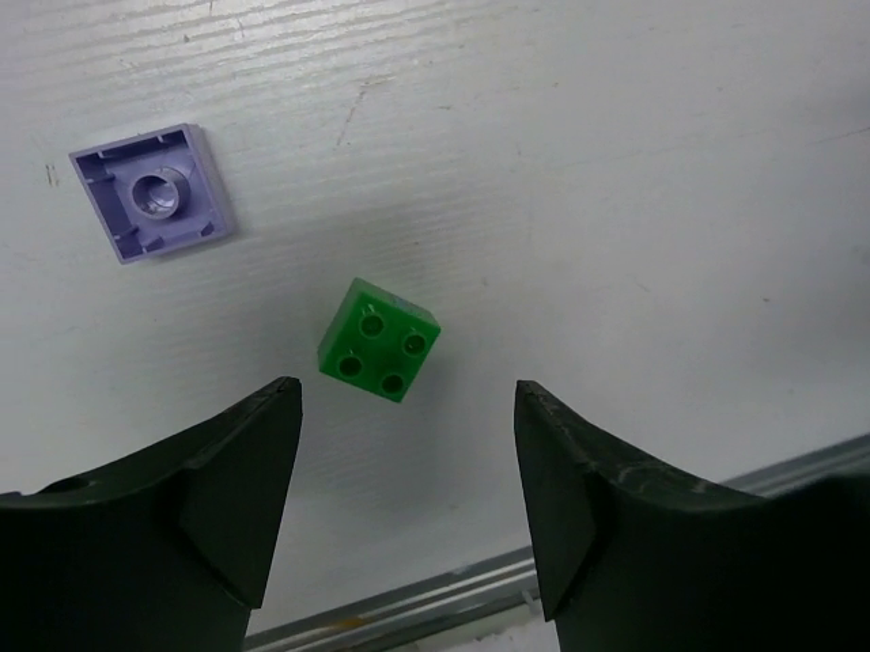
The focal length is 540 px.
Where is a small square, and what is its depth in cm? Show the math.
Position in the image: (152, 184)
Edge pixels: (136, 136), (170, 252)
Apparent size = √((170 − 136)² + (252 − 136)²) = 121 px
Real size ≈ 3.2 cm
Distance from the camera = focal length × real size / apparent size = 540 × 3.2 / 121 = 14.3 cm
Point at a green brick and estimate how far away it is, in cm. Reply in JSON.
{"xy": [378, 338], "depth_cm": 17.9}
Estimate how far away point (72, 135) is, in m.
0.157
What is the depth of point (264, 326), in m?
0.190
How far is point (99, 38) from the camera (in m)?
0.150
